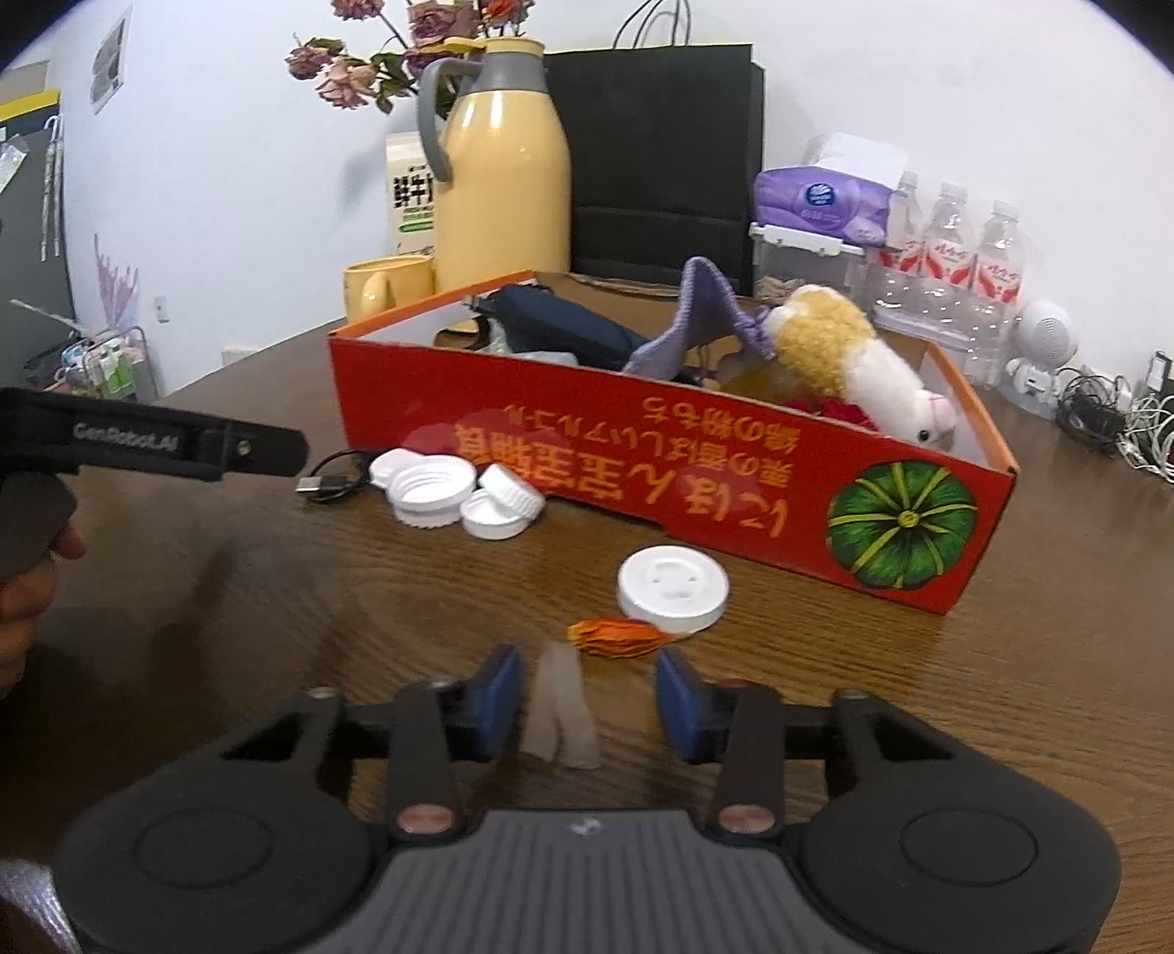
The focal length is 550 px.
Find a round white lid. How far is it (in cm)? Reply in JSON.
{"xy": [438, 481], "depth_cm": 24.0}
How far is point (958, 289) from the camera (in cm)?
45.1
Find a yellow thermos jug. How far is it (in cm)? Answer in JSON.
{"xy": [499, 160], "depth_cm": 40.5}
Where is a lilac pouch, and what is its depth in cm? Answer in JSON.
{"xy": [797, 197], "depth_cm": 41.6}
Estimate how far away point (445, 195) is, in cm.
43.2
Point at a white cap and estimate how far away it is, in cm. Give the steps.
Pixel: (670, 588)
Opposite edges: (620, 567), (724, 608)
Apparent size = sqrt((724 - 620)^2 + (608 - 567)^2) = 112 px
True size: about 4.1 cm
Depth = focal length * true size / apparent size = 550 * 4.1 / 112 = 20.1 cm
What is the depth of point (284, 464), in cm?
17.7
